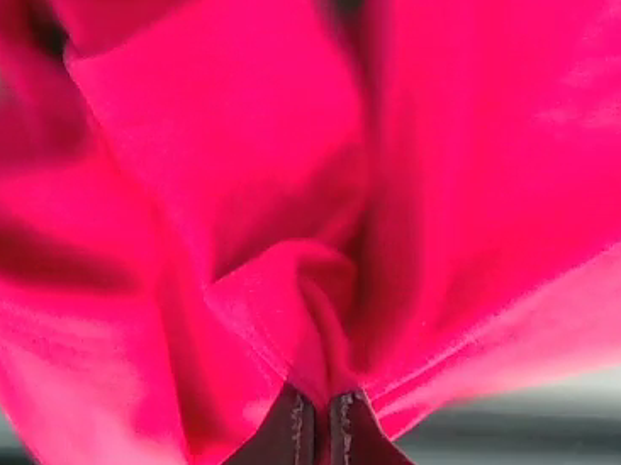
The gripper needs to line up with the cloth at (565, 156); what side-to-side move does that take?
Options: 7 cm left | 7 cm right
7 cm right
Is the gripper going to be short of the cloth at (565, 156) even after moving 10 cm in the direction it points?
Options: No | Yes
No
